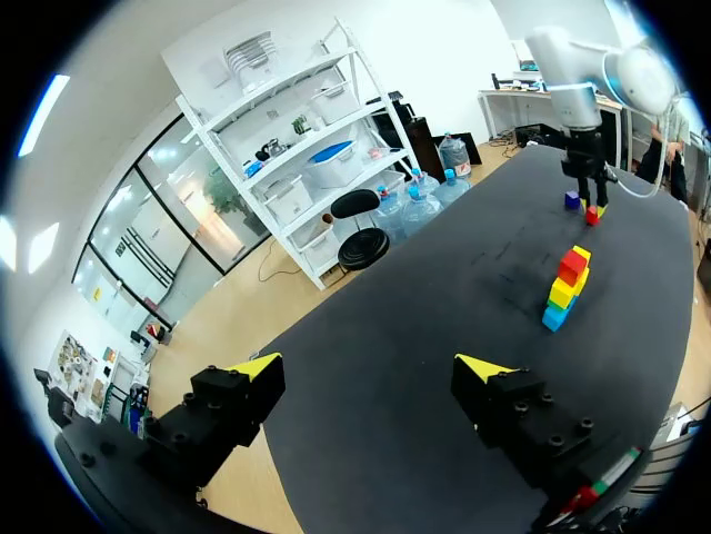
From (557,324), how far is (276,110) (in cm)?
200.4

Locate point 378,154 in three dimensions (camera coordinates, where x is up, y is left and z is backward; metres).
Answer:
(0.908, -0.090, -1.644)

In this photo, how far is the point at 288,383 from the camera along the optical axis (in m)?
0.417

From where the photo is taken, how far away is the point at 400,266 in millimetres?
505

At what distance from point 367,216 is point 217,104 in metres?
1.440

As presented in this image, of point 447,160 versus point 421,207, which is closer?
point 421,207

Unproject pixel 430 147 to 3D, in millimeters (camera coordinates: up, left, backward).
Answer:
(1090, -559, -1790)

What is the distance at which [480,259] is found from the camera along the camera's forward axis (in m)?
0.420

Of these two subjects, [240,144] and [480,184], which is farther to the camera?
[240,144]

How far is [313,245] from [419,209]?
764 mm

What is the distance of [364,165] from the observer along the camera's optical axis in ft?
5.287

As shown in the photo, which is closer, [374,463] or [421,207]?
[374,463]

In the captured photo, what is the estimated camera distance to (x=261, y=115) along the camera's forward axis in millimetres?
1363

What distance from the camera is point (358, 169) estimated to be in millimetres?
1499

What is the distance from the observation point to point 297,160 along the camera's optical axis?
5.291 feet

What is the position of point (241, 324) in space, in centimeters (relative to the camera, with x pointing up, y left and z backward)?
(-50.8, 121.4, -200.5)

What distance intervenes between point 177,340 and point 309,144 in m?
3.277

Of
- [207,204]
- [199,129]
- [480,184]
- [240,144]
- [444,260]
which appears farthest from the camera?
[207,204]

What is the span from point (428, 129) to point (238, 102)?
150.0 cm

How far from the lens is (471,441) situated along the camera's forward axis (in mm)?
224

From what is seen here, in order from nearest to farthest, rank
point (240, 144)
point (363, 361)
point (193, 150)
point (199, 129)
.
point (363, 361) → point (199, 129) → point (240, 144) → point (193, 150)

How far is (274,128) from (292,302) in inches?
56.34

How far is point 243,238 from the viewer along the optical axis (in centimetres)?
299.3
